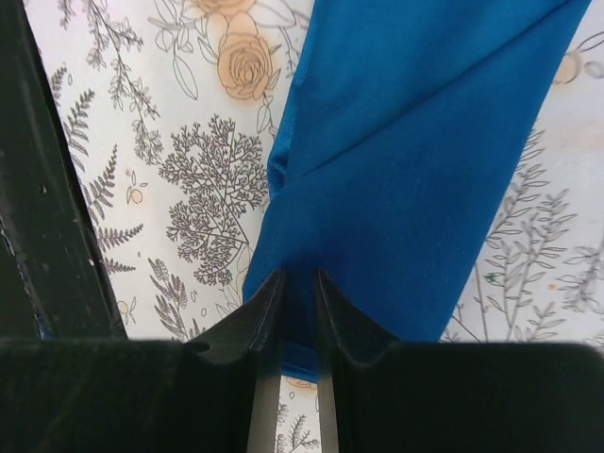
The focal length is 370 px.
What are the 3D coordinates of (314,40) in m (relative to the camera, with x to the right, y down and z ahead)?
(0.004, -0.069, 0.134)

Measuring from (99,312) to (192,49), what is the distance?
0.169 metres

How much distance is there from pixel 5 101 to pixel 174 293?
0.477ft

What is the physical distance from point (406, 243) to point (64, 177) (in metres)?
0.193

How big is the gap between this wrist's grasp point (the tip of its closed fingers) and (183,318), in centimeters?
9.4

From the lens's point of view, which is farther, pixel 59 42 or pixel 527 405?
pixel 59 42

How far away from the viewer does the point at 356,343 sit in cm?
7.6

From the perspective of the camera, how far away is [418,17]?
0.402ft

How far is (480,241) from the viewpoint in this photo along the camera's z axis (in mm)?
135

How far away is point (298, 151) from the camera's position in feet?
0.450

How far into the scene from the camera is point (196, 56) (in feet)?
0.536

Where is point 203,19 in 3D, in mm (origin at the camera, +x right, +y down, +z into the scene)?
(-42, -91, 158)

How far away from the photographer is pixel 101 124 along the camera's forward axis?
19.0 cm

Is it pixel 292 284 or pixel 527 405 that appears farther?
pixel 292 284

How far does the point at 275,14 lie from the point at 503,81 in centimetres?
9.0

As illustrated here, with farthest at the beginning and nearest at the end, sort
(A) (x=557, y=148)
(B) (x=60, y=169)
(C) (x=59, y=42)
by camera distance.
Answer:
1. (B) (x=60, y=169)
2. (C) (x=59, y=42)
3. (A) (x=557, y=148)

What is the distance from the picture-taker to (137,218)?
200 millimetres

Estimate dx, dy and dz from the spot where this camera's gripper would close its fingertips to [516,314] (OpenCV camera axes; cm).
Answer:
(8.9, 1.5, 0.0)

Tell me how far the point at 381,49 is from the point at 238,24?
6.6 centimetres

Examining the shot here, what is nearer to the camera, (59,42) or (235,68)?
(235,68)

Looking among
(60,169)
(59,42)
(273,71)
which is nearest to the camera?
(273,71)

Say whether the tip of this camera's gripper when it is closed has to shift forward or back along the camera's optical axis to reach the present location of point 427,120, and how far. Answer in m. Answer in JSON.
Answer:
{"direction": "back", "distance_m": 0.027}

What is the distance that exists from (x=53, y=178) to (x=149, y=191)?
6.9cm

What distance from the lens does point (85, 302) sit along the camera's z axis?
23.3 cm

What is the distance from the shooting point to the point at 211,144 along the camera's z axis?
17.3 cm

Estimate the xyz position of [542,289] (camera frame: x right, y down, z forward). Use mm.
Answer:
(94, 23, 144)

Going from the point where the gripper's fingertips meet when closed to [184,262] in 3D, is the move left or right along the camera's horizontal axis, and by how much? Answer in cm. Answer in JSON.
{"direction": "left", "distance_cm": 6.2}
